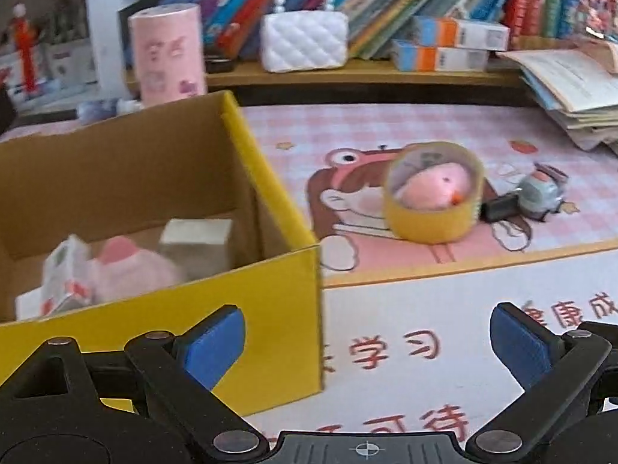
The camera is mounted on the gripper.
1. At the same distance, could all of the white quilted purse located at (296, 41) be captured in a frame sized to just contain the pink plush chick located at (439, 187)?
no
2. If a fog effect that thickens with distance were added to this image, which of the pink plush chick or the white quilted purse would stay more clearly visible?
the pink plush chick
3. Which one would leave more free room on a small plate if set down on it, the pink plush chick or the white quilted purse?
the pink plush chick
4. Is it wrong to say that the pink plush chick sits right of the white quilted purse from the camera's point of view?
no
5. With a dark bar growing down from the image's top, would the pink plush chick stay uncovered longer than the white quilted purse?
yes
6. In a mirrored, selfie-style preview of this shot, which way from the white quilted purse is the pink plush chick: left or right?
left
